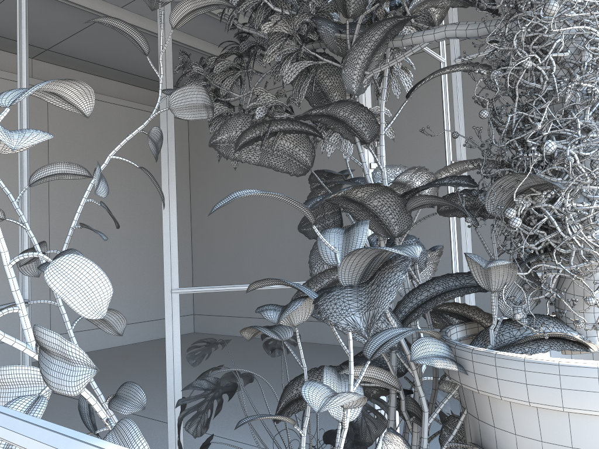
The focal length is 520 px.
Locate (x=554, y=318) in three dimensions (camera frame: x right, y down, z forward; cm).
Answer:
(50, 18, 101)

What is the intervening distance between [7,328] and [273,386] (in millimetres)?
3868

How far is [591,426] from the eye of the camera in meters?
0.79

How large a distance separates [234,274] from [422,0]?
7.32 meters

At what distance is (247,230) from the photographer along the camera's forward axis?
27.4 feet

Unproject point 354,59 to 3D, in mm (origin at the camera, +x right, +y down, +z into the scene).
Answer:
(135, -404, 1267)

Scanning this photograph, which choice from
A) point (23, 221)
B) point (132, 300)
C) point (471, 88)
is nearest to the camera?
point (23, 221)

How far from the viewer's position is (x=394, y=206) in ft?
3.84

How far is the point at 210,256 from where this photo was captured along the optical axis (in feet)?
29.1

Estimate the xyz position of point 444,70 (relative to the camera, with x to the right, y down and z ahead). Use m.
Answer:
(0.38, -0.40, 1.36)

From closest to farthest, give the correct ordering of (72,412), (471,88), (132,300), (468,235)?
1. (468,235)
2. (72,412)
3. (471,88)
4. (132,300)

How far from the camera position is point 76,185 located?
7.56m

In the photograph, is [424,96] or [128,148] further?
[128,148]

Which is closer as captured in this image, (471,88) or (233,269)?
(471,88)

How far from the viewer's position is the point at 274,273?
26.2ft

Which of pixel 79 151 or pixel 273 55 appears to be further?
pixel 79 151

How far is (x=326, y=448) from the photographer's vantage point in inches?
134

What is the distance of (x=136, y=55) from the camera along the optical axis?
303 inches

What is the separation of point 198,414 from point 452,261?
1.60m

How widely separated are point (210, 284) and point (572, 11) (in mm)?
8233

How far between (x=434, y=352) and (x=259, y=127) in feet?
2.44

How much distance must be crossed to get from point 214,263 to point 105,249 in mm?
1798

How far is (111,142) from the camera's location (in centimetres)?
806
